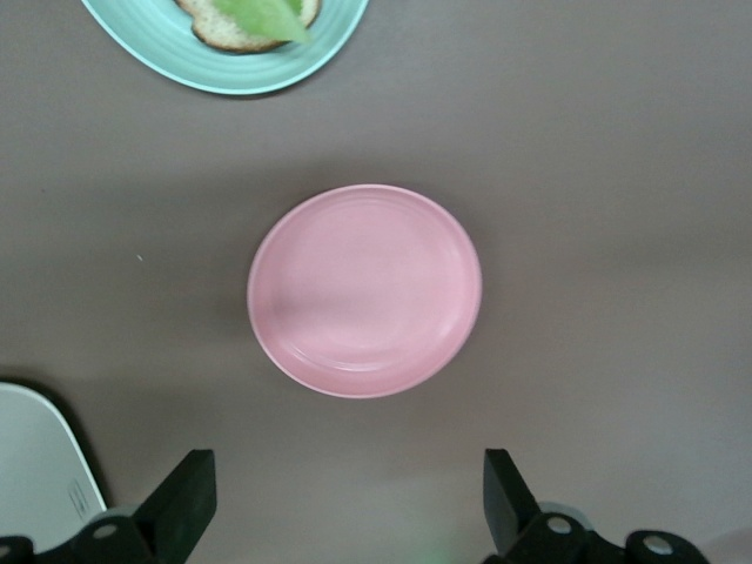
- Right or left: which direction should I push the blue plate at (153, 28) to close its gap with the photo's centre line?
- right
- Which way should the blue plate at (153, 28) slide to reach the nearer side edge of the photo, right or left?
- left
